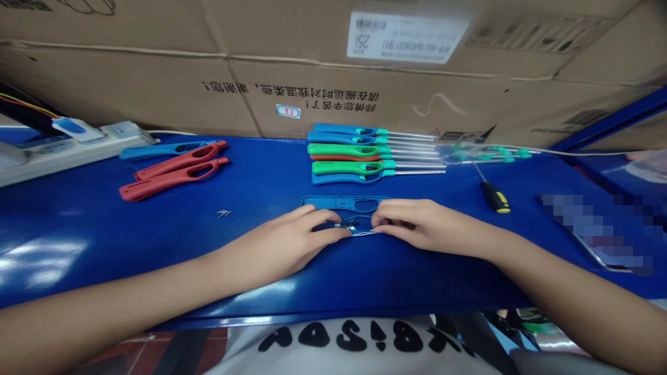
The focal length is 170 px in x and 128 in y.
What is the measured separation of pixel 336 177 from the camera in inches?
11.57

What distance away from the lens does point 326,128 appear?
0.330 meters

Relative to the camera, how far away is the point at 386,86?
0.274 metres

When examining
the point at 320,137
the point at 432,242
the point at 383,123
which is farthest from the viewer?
the point at 383,123

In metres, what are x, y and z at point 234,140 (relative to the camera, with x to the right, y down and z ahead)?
(-0.230, -0.139, 0.369)

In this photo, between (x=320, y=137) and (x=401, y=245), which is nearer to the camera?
(x=401, y=245)

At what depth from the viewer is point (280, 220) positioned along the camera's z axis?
18.7cm

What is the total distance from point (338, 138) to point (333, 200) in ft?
0.517

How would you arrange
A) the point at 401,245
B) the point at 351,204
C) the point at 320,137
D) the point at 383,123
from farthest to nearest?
the point at 383,123, the point at 320,137, the point at 351,204, the point at 401,245

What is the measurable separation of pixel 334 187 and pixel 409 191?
13.7cm

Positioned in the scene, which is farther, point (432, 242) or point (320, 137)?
point (320, 137)

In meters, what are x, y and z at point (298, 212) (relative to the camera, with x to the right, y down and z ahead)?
(-0.048, 0.040, 0.197)

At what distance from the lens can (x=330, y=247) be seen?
222mm

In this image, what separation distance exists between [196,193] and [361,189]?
10.73 inches

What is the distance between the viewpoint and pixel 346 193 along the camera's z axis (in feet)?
0.953

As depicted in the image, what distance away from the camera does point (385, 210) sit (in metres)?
0.207

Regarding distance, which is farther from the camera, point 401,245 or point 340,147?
point 340,147

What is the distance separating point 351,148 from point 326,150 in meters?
0.046

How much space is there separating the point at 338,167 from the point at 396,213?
144 mm

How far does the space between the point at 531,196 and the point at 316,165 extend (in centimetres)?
41.6

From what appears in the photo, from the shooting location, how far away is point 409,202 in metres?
0.198

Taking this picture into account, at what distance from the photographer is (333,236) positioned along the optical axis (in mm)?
189

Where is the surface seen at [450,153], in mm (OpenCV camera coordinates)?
(254, -103, 380)
